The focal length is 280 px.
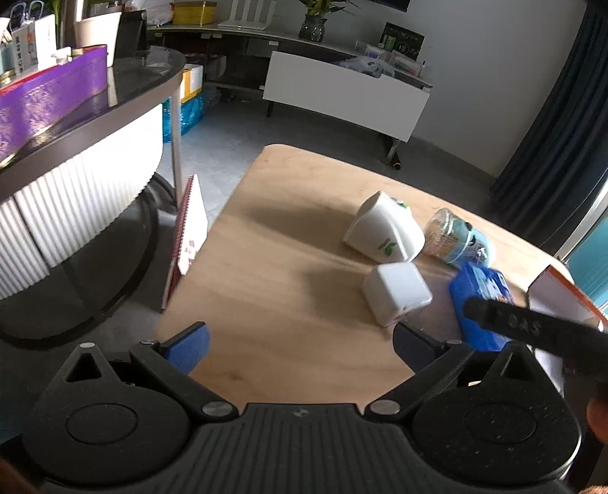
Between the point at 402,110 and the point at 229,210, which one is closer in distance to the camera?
the point at 229,210

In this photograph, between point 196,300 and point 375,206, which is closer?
point 196,300

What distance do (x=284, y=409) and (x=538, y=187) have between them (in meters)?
1.456

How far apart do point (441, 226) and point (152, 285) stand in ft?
1.867

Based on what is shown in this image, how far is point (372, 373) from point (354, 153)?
1.139 meters

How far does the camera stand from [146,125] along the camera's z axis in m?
0.372

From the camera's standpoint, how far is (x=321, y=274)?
21.5 cm

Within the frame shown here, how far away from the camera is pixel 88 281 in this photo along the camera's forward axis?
490 millimetres

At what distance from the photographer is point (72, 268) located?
0.333 meters

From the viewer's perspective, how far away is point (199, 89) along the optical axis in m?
0.949

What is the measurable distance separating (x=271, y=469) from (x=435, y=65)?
1.516 meters

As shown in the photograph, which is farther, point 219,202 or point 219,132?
point 219,132

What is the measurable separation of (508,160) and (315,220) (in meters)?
1.625

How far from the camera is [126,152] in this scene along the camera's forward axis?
13.09 inches

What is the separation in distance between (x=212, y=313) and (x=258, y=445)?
134mm

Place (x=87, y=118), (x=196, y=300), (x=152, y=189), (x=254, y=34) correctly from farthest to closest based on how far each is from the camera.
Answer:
(x=254, y=34), (x=152, y=189), (x=87, y=118), (x=196, y=300)

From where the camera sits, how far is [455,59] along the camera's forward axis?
952mm

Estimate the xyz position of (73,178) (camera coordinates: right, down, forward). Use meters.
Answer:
(-0.278, -0.100, 0.250)

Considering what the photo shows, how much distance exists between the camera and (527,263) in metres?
0.314

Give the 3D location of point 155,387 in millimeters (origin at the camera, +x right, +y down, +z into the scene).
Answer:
(-45, 39, 72)

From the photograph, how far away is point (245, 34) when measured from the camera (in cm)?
82.8

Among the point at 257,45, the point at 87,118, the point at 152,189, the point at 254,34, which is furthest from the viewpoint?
the point at 257,45

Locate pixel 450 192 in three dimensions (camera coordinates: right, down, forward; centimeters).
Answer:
(69.4, -32.2, 118.1)
